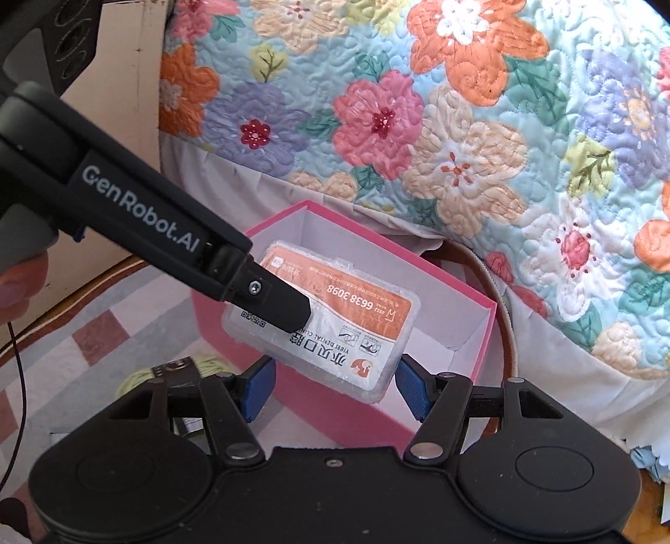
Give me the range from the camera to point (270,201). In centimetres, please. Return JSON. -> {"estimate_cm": 45.5}
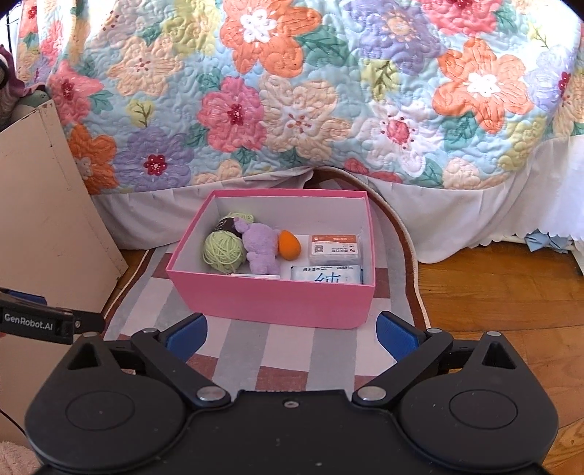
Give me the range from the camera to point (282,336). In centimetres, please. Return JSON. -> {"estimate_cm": 39.2}
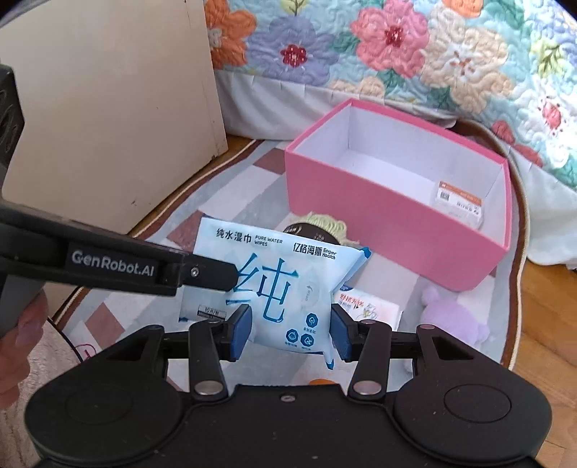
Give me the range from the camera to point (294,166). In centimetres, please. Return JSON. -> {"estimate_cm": 31.7}
